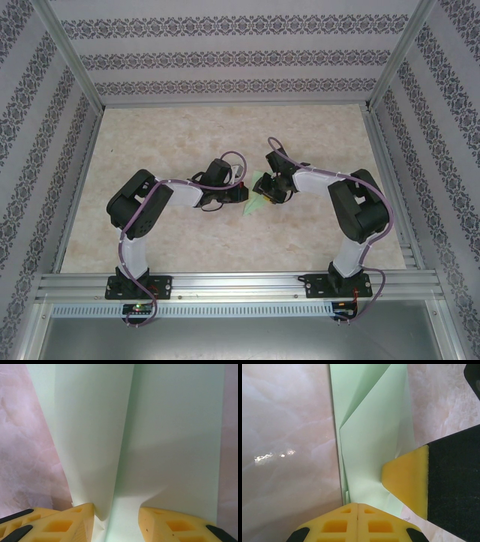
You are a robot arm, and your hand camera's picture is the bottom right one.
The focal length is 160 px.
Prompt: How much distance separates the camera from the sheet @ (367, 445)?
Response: About 11.4 centimetres

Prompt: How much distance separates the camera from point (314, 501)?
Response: About 8.4 centimetres

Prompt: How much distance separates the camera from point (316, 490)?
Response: About 8.6 centimetres

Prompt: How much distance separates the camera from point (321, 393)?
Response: About 8.9 centimetres

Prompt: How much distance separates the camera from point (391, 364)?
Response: About 13.5 centimetres

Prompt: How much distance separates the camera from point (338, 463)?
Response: About 9.6 centimetres

